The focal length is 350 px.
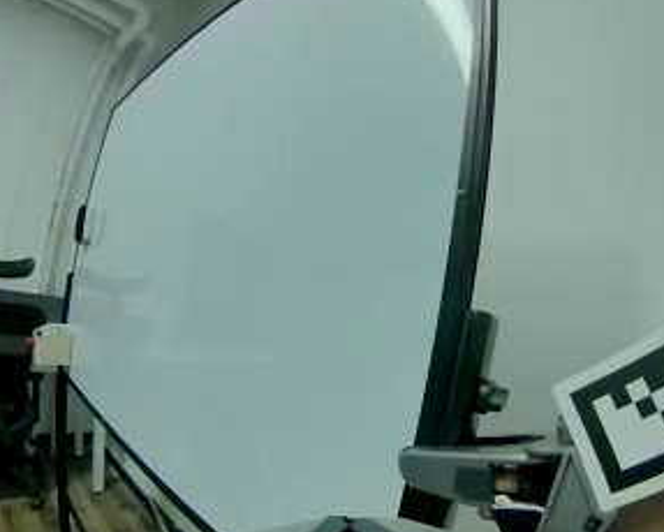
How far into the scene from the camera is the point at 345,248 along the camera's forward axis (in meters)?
0.32

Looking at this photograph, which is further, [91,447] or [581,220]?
[91,447]

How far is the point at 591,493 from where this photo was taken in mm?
110

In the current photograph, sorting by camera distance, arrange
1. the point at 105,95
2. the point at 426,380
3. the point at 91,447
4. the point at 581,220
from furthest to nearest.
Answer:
the point at 105,95 > the point at 91,447 > the point at 581,220 > the point at 426,380

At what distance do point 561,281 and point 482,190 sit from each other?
0.52m

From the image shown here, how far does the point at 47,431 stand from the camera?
171.9 cm

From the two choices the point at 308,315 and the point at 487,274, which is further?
the point at 487,274

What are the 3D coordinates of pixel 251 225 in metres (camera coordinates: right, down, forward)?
(-0.097, -0.050, 0.426)

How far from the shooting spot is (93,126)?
2163 mm

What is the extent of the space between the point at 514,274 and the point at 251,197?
560 millimetres

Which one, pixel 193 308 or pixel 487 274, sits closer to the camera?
pixel 193 308

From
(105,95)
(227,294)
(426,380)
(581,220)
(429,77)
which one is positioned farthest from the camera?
(105,95)

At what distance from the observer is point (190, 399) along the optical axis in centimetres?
43.2

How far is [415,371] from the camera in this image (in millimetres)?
250

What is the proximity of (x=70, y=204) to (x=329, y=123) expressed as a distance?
2387 mm

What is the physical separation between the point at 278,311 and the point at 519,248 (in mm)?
581

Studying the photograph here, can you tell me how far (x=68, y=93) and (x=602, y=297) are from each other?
2950 mm

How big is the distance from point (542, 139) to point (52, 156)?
258.6cm

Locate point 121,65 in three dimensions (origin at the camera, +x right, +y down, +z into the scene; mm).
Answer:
(-1504, -1517, 2296)

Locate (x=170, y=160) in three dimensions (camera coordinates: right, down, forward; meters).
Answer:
(-0.299, -0.205, 0.637)

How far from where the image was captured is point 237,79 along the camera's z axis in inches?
21.55

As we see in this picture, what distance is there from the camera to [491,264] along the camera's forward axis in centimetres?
73.6

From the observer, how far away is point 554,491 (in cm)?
12.5
